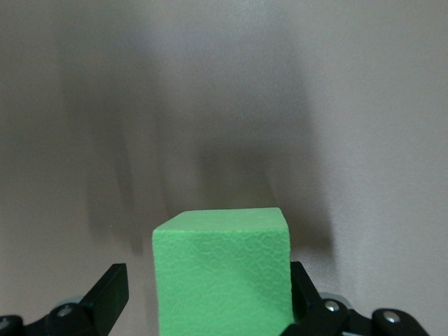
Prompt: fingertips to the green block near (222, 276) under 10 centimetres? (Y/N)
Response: Y

